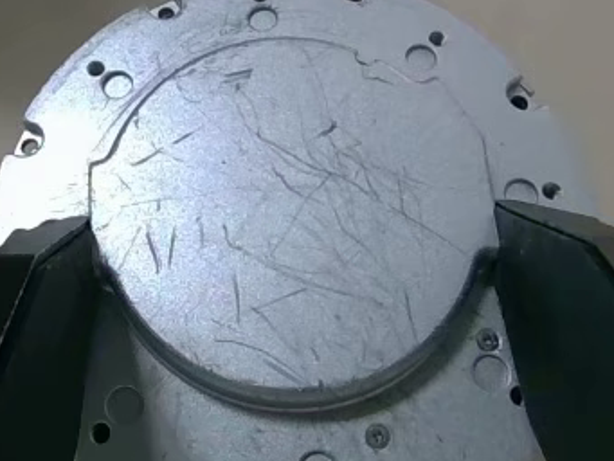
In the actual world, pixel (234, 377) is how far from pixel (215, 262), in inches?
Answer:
Best guess: 0.6 in.
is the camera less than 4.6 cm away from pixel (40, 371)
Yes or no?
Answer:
No.
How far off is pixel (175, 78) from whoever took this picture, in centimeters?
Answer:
About 10.0 cm from the camera.
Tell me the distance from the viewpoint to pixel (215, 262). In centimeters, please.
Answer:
I'd estimate 9.3 cm.
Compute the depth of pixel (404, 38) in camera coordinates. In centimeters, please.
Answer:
Roughly 10.6 cm.
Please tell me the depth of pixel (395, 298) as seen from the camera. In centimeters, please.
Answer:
Close to 9.4 cm.
